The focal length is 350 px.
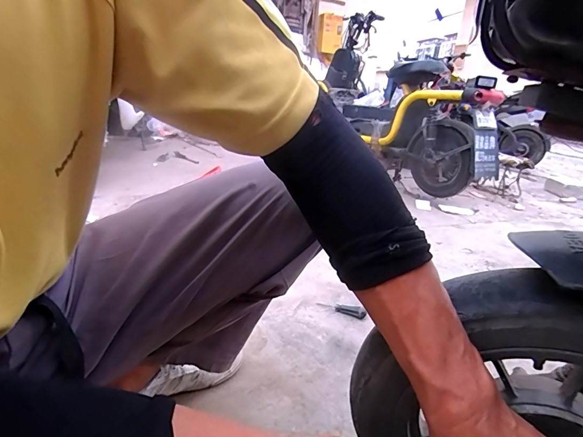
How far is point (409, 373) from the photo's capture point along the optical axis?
0.914 feet

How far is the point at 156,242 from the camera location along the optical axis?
0.404 metres

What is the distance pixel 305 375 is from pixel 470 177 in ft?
4.543

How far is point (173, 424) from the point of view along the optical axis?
26.8cm

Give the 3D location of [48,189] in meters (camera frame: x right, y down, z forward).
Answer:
(-0.169, -0.020, 0.252)

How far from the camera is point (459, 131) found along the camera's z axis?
171.0 centimetres

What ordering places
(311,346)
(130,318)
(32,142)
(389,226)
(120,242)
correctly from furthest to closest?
(311,346) > (120,242) > (130,318) > (389,226) > (32,142)

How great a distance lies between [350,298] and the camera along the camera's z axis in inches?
35.45

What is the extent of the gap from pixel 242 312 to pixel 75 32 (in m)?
0.328

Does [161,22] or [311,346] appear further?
[311,346]

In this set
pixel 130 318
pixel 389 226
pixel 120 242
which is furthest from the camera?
pixel 120 242

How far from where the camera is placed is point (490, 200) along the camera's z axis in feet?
6.736

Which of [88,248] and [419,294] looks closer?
[419,294]

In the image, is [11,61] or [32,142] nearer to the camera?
[11,61]

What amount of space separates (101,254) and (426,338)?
0.364 metres

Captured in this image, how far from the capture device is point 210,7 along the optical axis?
0.240m

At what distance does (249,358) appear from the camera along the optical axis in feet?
2.286

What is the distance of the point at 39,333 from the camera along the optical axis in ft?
1.139

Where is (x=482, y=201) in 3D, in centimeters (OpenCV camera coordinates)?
(113.6, -10.1, 203.5)

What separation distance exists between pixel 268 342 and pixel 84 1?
65.6 cm

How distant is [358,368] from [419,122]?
1764 millimetres

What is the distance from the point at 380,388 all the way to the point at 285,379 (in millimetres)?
325

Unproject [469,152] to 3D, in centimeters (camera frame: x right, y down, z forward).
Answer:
(87.5, -32.3, 168.3)
